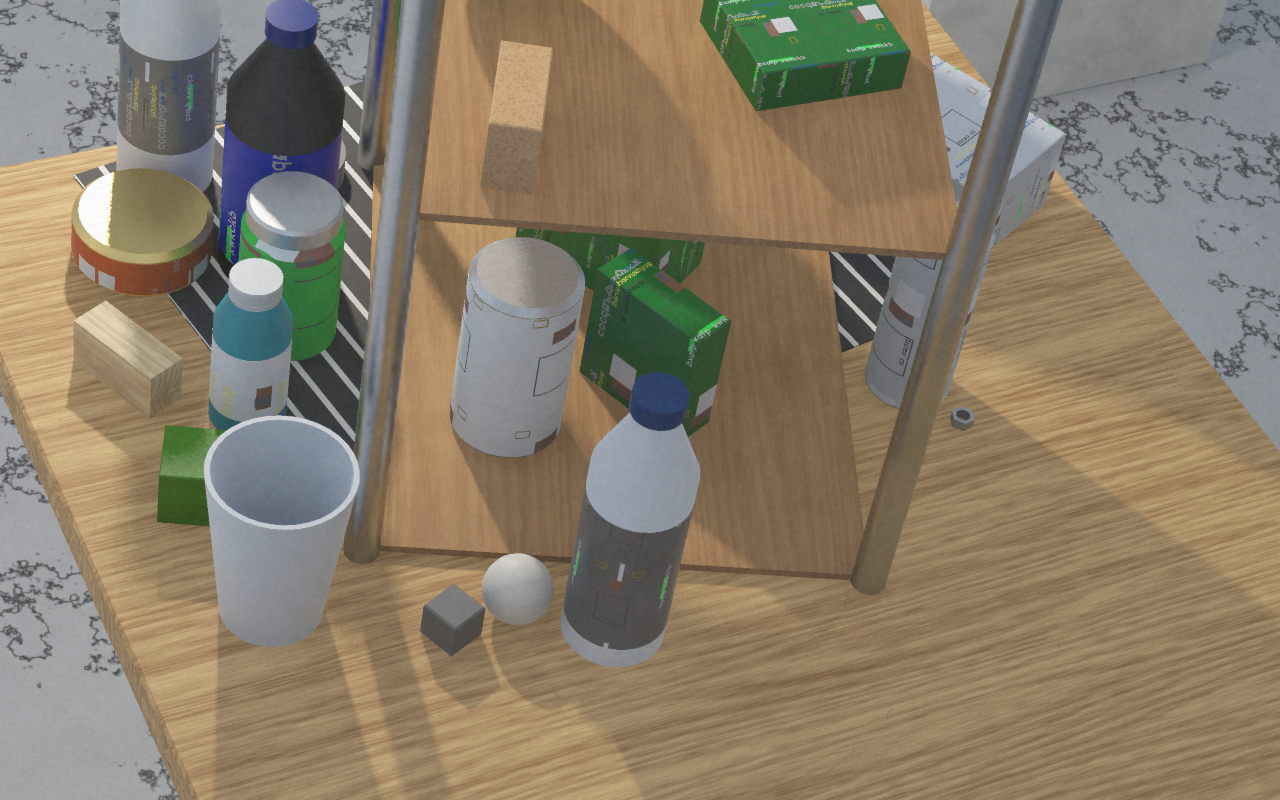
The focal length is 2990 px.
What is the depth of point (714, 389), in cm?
177.0
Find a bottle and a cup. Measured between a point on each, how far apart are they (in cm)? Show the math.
Bottle: pixel (632, 528), depth: about 157.8 cm
Cup: pixel (277, 489), depth: about 163.3 cm
Gap across the image: about 19.5 cm
Depth gap = 163.3 - 157.8 = 5.5 cm
Distance = sqrt(gap across the image^2 + depth gap^2) = sqrt(19.5^2 + 5.5^2) = 20.3 cm
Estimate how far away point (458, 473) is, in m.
1.735
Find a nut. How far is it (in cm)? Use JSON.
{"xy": [962, 414], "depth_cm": 183.4}
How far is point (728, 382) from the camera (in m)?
1.819
